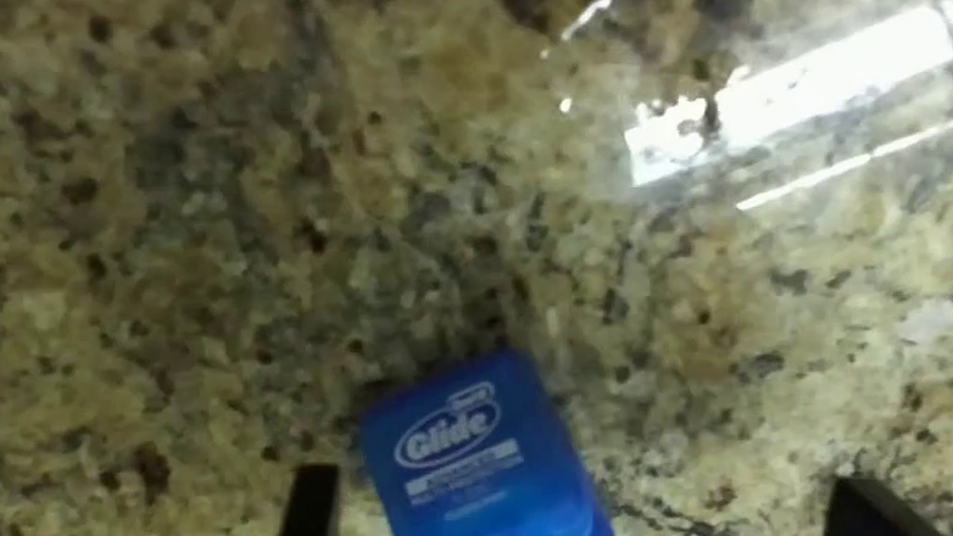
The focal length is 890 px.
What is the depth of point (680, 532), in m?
0.209
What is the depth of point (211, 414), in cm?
20.1
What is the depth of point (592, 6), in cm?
16.5
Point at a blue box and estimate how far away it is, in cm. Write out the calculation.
Pixel: (499, 519)
Edge pixels: (392, 531), (575, 451)
Apparent size = √((575 - 392)² + (531 - 451)²) = 200 px
Actual size ≈ 4.1 cm
Distance from the camera = focal length × actual size / apparent size = 890 × 4.1 / 200 = 18.2 cm
